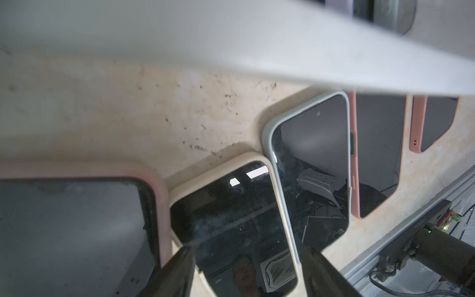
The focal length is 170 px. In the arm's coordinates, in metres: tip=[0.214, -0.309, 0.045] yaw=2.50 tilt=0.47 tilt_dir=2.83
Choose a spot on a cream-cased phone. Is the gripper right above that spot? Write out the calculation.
Cream-cased phone: at (226, 213)
Where the gripper would land: (228, 225)
Error right in the image ≈ -0.001 m
Error up in the image ≈ 0.008 m
Image right, in the arm's axes = (cos(yaw), sin(yaw)) = (cos(2.50), sin(2.50)) = (-0.801, 0.598)
Image up, in the arm's axes = (-sin(yaw), cos(yaw)) = (-0.598, -0.801)
Move = error right × image right + error up × image up = -0.001 × (-0.801, 0.598) + 0.008 × (-0.598, -0.801) = (-0.004, -0.007) m
New position = tip + move = (0.214, -0.309) + (-0.004, -0.007) = (0.210, -0.316) m
Length of the move = √((-0.004)² + (-0.007)²) = 0.008 m
Lined up (within 0.02 m)? 0.008 < 0.02, so yes
